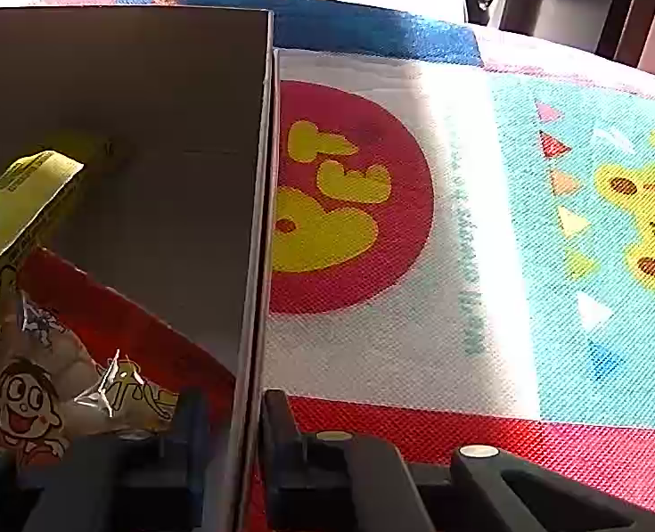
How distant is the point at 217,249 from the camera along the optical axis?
232 millimetres

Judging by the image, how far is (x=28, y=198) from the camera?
7.11 inches

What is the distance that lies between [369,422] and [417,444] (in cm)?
1.6

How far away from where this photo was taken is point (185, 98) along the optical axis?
240 millimetres

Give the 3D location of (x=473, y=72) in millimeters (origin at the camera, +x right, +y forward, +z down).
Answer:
(79, 334, -100)

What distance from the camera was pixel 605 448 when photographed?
0.202 metres

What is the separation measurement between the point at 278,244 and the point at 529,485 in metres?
0.174

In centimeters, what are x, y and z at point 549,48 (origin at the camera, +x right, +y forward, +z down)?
(13.3, 36.2, -12.5)

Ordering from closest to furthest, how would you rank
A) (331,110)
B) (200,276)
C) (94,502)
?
(94,502)
(200,276)
(331,110)

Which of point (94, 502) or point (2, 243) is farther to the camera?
point (2, 243)

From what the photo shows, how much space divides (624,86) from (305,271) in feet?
0.758

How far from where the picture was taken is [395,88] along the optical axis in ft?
1.044

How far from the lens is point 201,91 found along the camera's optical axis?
0.238m

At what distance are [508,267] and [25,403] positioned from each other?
178 millimetres

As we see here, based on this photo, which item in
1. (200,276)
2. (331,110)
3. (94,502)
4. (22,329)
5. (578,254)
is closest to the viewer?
(94,502)

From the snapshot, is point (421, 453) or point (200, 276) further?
point (200, 276)

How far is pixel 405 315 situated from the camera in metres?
0.230

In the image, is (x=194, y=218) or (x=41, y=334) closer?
(x=41, y=334)

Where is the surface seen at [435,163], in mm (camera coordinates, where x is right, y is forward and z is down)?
(47, 286, -44)

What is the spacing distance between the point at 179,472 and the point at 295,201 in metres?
0.183

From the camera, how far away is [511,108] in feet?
1.042

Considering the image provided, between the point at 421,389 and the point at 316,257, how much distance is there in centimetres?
6.3

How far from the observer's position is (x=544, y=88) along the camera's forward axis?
0.332 metres
